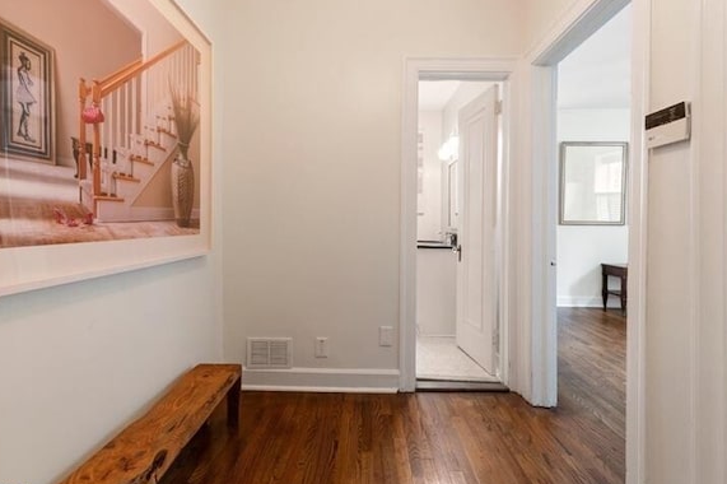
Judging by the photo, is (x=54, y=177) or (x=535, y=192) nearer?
(x=54, y=177)

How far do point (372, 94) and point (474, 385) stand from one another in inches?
84.2

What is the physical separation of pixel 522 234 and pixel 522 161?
48 centimetres

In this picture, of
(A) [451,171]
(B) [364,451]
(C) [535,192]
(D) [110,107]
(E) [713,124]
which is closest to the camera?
(E) [713,124]

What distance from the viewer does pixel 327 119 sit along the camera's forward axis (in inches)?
98.7

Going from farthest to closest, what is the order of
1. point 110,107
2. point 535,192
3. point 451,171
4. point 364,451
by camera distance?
1. point 451,171
2. point 535,192
3. point 364,451
4. point 110,107

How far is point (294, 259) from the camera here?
2546 millimetres

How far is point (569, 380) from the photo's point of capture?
279cm

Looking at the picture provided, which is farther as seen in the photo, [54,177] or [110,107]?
[110,107]

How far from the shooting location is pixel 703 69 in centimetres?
112

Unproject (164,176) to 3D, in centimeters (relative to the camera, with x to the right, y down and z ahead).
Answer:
(-96, -31, 176)

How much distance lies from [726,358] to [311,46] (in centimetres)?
259

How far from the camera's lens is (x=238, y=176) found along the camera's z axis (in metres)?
2.52

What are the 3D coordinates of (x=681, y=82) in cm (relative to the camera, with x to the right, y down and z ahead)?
(103, -52, 122)

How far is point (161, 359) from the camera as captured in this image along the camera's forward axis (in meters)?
1.77

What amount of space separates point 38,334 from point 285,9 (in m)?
2.36

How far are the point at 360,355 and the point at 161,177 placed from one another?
1665 millimetres

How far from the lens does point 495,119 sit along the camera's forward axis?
2.70m

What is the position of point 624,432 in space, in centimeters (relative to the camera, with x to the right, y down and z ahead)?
(145, 106, 208)

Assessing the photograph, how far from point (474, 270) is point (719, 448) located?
2.03 metres

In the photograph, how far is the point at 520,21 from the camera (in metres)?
2.49

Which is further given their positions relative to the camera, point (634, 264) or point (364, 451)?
point (364, 451)

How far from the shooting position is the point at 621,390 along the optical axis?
2603 mm
